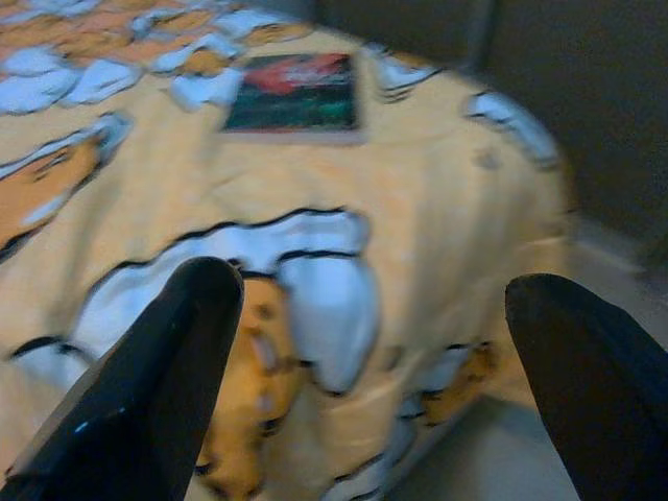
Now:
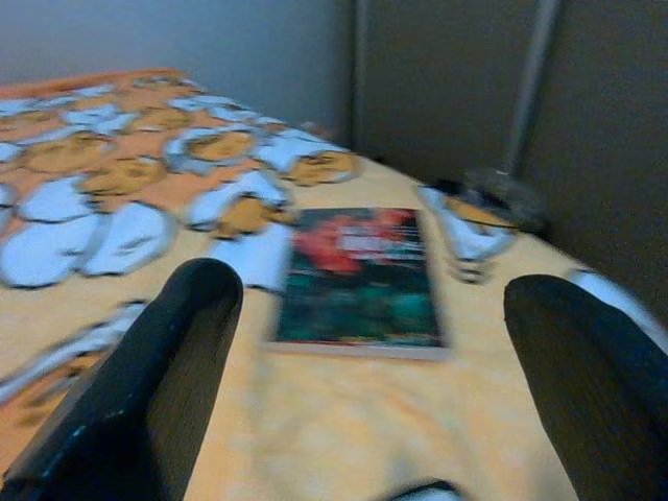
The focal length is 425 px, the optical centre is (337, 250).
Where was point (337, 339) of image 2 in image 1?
[273, 129]
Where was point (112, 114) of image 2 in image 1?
[73, 1]
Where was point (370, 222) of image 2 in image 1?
[307, 64]
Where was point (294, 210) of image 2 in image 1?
[244, 58]
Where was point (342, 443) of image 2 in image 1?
[270, 183]
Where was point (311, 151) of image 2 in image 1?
[262, 23]
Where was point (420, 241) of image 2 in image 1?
[347, 74]
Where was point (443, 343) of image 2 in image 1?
[356, 130]
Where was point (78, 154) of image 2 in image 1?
[44, 31]
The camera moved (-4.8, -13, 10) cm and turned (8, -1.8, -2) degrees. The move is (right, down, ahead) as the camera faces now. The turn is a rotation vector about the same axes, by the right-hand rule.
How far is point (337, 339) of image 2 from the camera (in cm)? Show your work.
Match in image 1: (273, 129)
Lens distortion: small
With the camera's turn undone = (273, 129) rotated by (-8, 1.8, 2) degrees = (291, 190)
Disparity in y = 190 − 339 = -149 px
Pixels from centre = 190 − 250 = -60 px
Depth = (focal length × move down − pixels from centre × move ahead) ÷ disparity = (425 × (-13) − (-60) × 10) ÷ (-149) = (-5525 − (-600)) ÷ (-149) = -4925 ÷ (-149) = 33.1 cm
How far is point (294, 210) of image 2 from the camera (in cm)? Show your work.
Match in image 1: (244, 58)
Lens distortion: small
With the camera's turn undone = (244, 58) rotated by (-8, 1.8, 2) degrees = (268, 124)
Disparity in y = 124 − 210 = -86 px
Pixels from centre = 124 − 250 = -126 px
Depth = (focal length × move down − pixels from centre × move ahead) ÷ disparity = (425 × (-13) − (-126) × 10) ÷ (-86) = (-5525 − (-1260)) ÷ (-86) = -4265 ÷ (-86) = 49.6 cm
